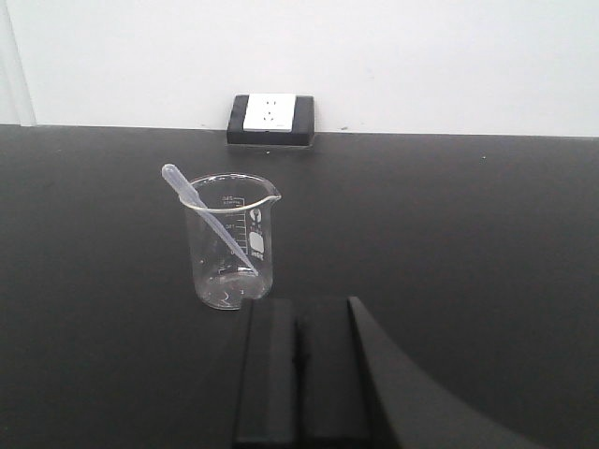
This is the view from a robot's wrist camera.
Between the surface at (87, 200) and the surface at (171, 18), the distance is 38cm.
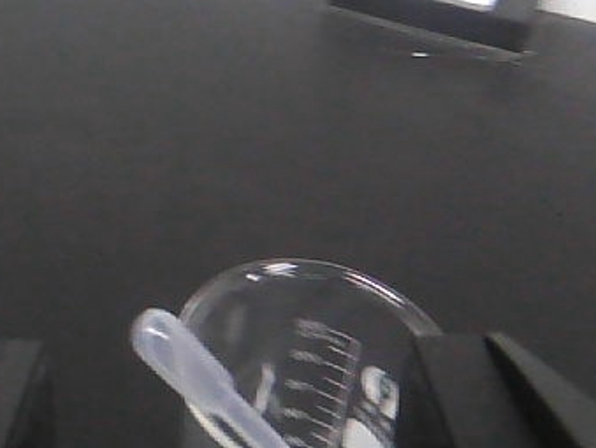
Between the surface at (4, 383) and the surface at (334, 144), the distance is 39cm.
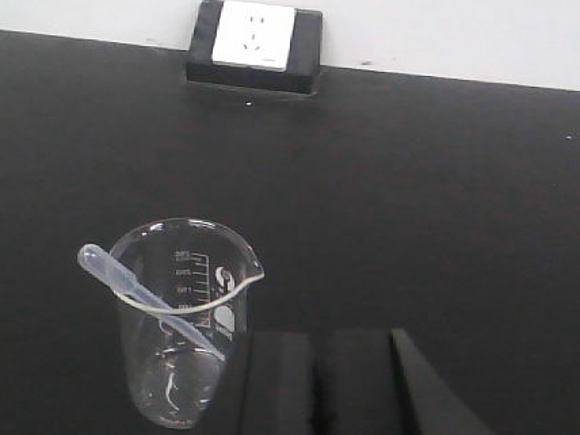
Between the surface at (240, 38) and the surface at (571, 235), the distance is 41cm.
